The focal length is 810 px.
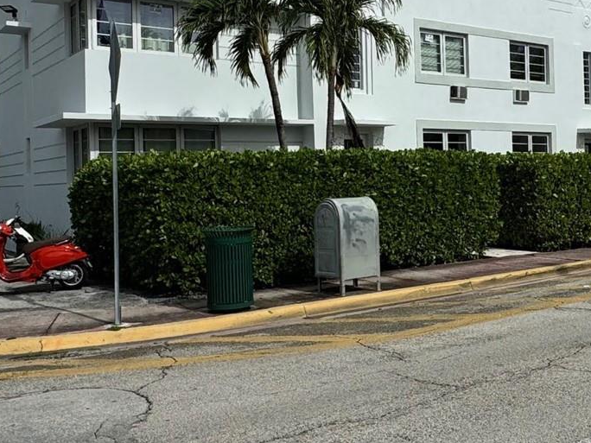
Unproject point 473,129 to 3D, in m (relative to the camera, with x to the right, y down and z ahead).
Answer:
(5.34, -2.76, 23.68)

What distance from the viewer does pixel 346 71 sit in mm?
18197

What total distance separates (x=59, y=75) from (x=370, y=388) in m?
14.8

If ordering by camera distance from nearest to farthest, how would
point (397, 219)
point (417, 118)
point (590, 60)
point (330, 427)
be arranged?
1. point (330, 427)
2. point (397, 219)
3. point (417, 118)
4. point (590, 60)

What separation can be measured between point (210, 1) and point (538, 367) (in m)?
11.4

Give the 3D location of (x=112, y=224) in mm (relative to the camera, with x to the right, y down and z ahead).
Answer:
(-2844, 24, 13263)

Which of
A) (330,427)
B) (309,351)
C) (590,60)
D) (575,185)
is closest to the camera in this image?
(330,427)

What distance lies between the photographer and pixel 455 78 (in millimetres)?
23246

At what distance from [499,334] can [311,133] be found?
1238 centimetres

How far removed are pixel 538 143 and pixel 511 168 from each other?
892 centimetres

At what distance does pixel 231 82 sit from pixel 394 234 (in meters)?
6.73

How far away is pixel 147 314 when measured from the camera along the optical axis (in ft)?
36.9

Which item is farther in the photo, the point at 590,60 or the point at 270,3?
the point at 590,60

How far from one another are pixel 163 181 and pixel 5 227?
9.89ft

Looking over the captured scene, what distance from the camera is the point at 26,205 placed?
23311 mm

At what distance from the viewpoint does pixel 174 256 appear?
1240 cm

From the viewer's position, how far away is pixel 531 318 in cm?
965

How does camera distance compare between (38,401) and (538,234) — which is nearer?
(38,401)

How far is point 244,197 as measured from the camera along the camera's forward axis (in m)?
13.0

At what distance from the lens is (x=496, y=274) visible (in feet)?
46.3

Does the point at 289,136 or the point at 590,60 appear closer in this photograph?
the point at 289,136

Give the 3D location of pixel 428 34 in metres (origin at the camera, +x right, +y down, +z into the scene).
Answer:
(3.90, -5.50, 23.12)

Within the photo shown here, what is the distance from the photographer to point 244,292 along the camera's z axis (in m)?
11.1
